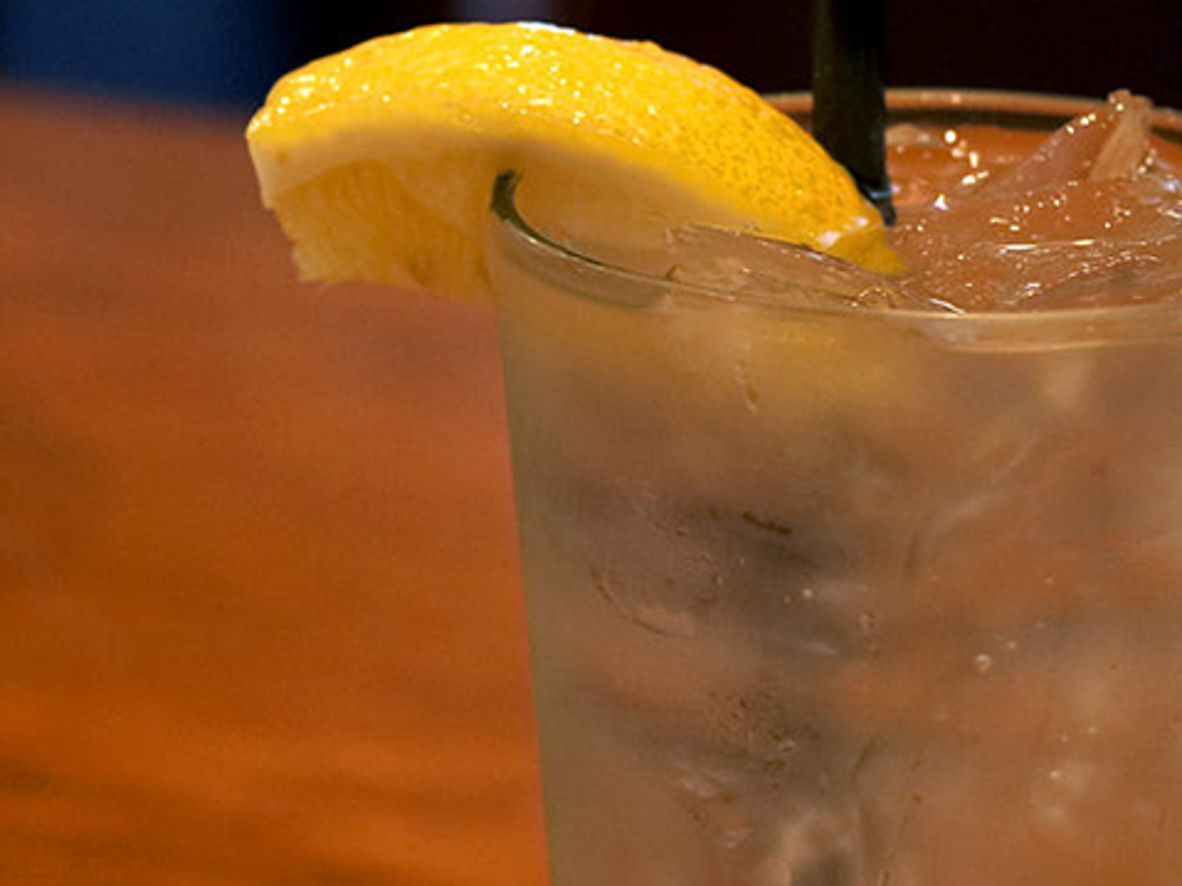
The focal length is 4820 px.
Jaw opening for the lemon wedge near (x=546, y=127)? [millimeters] About 27 millimeters across.
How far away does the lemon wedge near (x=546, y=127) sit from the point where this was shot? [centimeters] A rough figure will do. Roughly 47 centimeters from the viewpoint.
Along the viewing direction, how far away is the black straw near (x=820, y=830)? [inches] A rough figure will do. Close to 18 inches.
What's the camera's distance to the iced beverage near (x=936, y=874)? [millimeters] Roughly 461 millimeters from the viewpoint.
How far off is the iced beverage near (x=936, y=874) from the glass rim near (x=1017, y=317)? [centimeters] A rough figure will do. About 6 centimeters, straight-line.
